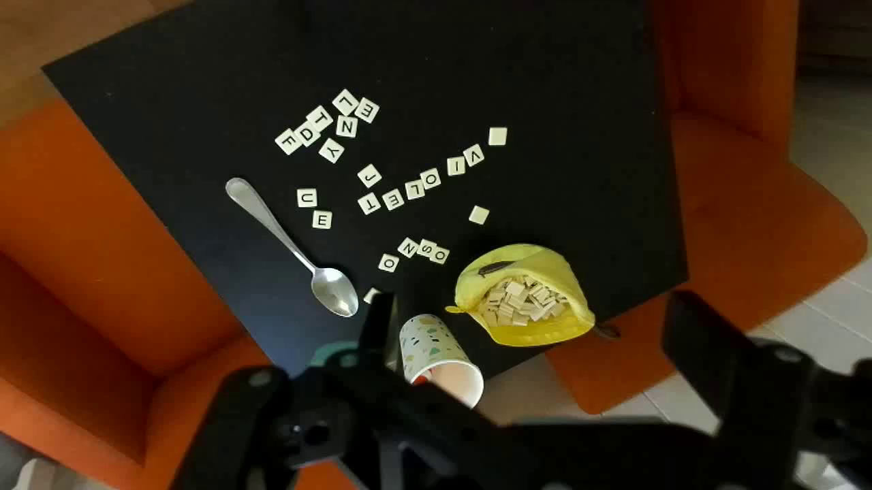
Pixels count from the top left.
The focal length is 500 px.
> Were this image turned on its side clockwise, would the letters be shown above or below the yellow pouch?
above
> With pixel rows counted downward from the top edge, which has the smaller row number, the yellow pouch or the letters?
the letters
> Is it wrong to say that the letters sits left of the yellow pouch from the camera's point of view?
no
